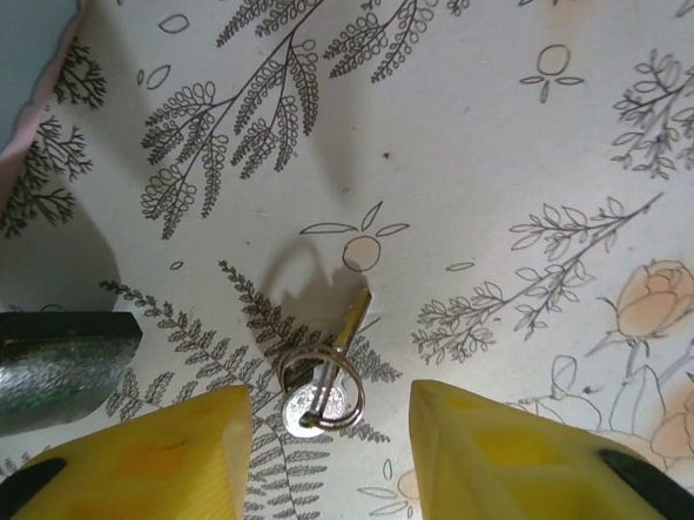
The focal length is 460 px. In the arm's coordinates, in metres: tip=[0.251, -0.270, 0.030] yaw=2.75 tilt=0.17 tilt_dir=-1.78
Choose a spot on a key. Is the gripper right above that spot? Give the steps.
Key: pixel (336, 362)
Going straight down, the gripper lands at: (332, 372)
Error right in the picture ≈ 0.001 m
Error up in the picture ≈ 0.004 m
Picture right, in the arm's axes = (cos(yaw), sin(yaw)) = (cos(2.75), sin(2.75)) = (-0.924, 0.382)
Picture up, in the arm's axes = (-sin(yaw), cos(yaw)) = (-0.382, -0.924)
Move = error right × picture right + error up × picture up = 0.001 × (-0.924, 0.382) + 0.004 × (-0.382, -0.924) = (-0.002, -0.003) m
Goal = tip + move = (0.251, -0.270) + (-0.002, -0.003) = (0.249, -0.273) m
Distance to move = √((-0.002)² + (-0.003)²) = 0.004 m
Lined up (within 0.02 m)? 0.004 < 0.02, so yes
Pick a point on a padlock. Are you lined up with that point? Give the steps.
Padlock: pixel (41, 379)
Going straight down, the gripper lands at: (332, 372)
Error right in the picture ≈ -0.054 m
Error up in the picture ≈ 0.011 m
Picture right, in the arm's axes = (cos(yaw), sin(yaw)) = (cos(2.75), sin(2.75)) = (-0.924, 0.382)
Picture up, in the arm's axes = (-sin(yaw), cos(yaw)) = (-0.382, -0.924)
Move = error right × picture right + error up × picture up = -0.054 × (-0.924, 0.382) + 0.011 × (-0.382, -0.924) = (0.046, -0.031) m
Goal = tip + move = (0.251, -0.270) + (0.046, -0.031) = (0.297, -0.301) m
Distance to move = √(0.046² + (-0.031)²) = 0.055 m
Lined up (within 0.02 m)? 0.055 ≥ 0.02, so no
